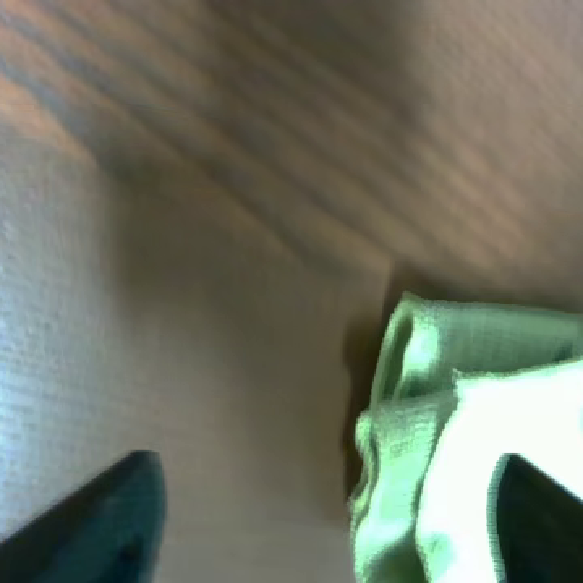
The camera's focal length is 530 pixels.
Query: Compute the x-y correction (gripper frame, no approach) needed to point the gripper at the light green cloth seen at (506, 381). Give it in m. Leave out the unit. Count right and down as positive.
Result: (0.066, 0.037)
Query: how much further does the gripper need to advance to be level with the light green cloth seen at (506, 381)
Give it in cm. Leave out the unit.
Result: 8.1
